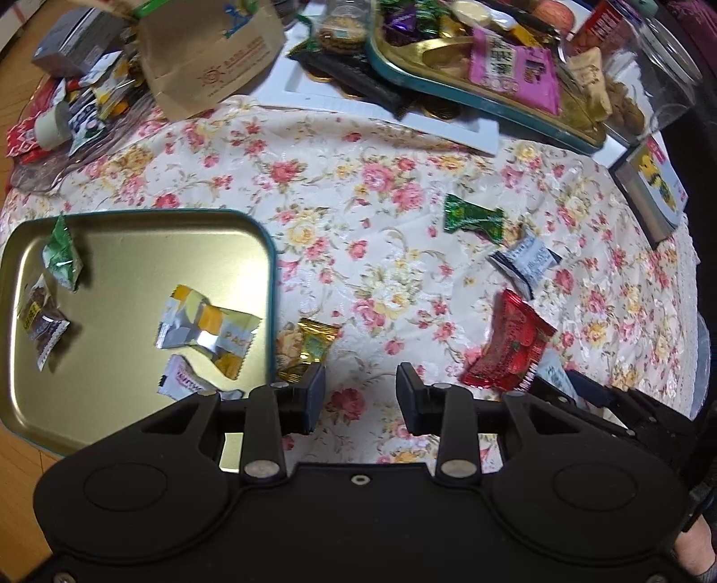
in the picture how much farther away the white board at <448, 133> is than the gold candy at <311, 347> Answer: 1.8 inches.
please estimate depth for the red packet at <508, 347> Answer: 9.1 inches.
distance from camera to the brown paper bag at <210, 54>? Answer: 8.4 inches.
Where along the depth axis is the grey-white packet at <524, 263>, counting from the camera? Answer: 10.1 inches.
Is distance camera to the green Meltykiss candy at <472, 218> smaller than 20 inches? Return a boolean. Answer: True
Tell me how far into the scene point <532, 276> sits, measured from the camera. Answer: 10.0 inches.
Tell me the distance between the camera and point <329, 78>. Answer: 11.0 inches.
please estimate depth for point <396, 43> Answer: 9.0 inches.
